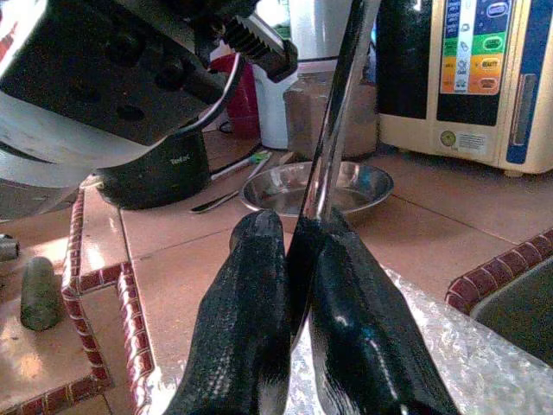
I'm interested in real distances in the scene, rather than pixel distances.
Query: Measure pixel <235, 117> to pixel <136, 369>, straight line. Use a full sentence.
Result: The distance of pixel <235, 117> from pixel <136, 369> is about 590 millimeters.
Query: Please give distance of pixel <543, 187> from pixel <85, 144>. Use a full sentence.
Result: The distance of pixel <543, 187> from pixel <85, 144> is about 438 millimeters.
Query: dist pixel <47, 353> to pixel <124, 245>? Use a full sentence.
Result: Pixel <124, 245> lies at a distance from pixel <47, 353> of about 160 millimeters.
Query: Which is the more faraway one, pixel <124, 245> or pixel <136, 369>? Use a full sentence.
Result: Given pixel <124, 245> and pixel <136, 369>, the farther one from the lens is pixel <124, 245>.
Query: What's the distance to pixel <47, 353> from the camera position? Use a full sentence.
Result: Pixel <47, 353> appears at a camera distance of 391 millimeters.
Query: Camera-to-pixel <85, 144> range? Use a full sentence.
Result: Pixel <85, 144> is at a depth of 100 millimeters.
Query: Out of pixel <543, 187> and pixel <235, 117>, which is closer in? Use a full sentence.
Result: In this photo, of pixel <543, 187> and pixel <235, 117>, the one closer to the camera is pixel <543, 187>.
